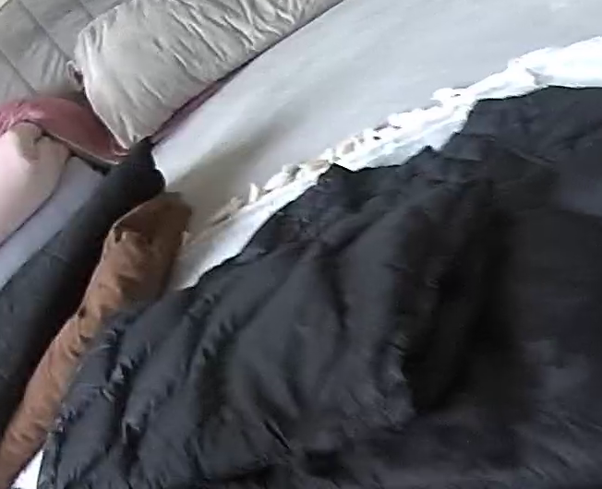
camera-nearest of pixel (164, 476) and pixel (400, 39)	pixel (164, 476)
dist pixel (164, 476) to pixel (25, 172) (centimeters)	103.4
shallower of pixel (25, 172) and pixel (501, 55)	pixel (501, 55)
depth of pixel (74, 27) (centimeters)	155.6
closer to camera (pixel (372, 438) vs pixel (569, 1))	pixel (372, 438)
